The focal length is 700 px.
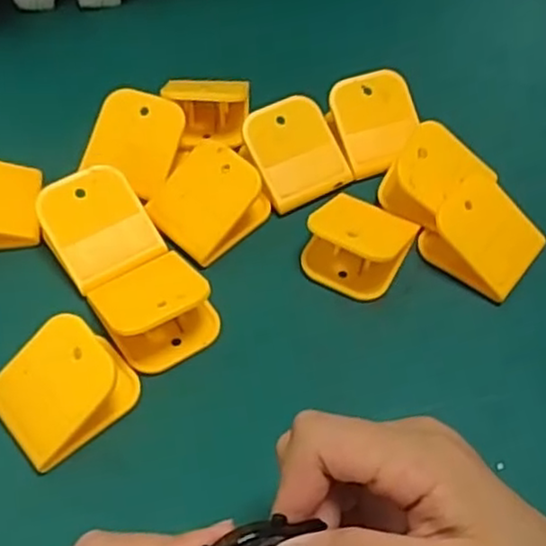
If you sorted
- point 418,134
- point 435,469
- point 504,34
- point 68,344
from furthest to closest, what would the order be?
point 504,34 > point 418,134 > point 68,344 > point 435,469

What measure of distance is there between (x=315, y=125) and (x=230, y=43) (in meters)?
0.151

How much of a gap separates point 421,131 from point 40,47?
0.274 metres

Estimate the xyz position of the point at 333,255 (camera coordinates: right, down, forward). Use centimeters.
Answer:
(3.1, -0.9, 35.9)

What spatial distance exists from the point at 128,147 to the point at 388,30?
0.215 metres

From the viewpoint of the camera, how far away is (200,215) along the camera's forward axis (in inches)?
14.25

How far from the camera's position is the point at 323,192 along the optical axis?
1.259ft

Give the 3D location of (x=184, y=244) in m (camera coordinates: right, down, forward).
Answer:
(-0.044, -0.014, 0.361)

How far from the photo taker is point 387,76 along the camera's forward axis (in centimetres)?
39.7

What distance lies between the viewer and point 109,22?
49.0 centimetres

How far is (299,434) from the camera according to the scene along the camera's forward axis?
0.704ft

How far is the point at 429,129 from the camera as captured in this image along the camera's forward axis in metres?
0.366

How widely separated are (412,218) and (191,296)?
0.126 metres

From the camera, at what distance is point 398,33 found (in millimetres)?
490

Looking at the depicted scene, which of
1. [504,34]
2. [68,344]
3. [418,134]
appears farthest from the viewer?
[504,34]

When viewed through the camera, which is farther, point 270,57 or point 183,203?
point 270,57

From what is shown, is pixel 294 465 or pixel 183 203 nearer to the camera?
pixel 294 465

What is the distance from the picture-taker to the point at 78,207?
0.356 metres

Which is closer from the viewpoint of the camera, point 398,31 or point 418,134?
point 418,134

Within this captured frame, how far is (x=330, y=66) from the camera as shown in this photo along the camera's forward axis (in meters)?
0.502

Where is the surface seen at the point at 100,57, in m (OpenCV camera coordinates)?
(-0.118, -0.148, 0.498)

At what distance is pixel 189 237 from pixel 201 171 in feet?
0.119
